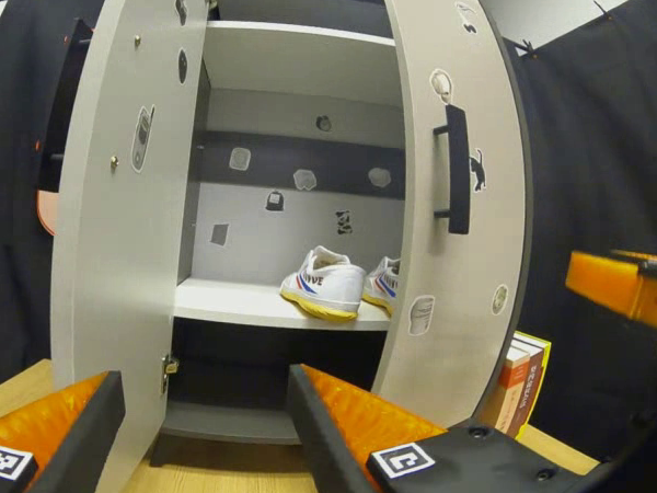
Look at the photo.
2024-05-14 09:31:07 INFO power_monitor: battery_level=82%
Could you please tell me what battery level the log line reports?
The log line reports a battery level of 82%.
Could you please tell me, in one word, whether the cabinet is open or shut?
Open
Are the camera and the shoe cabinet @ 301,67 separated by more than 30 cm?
yes
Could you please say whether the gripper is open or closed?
The gripper is open.
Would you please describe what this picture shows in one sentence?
A wrist or gripper camera with orange-padded fingers looks towards a pale cabinet with stickers on it and white, yellow-soled shoes on a shelf, with dark fabric hanging around it.
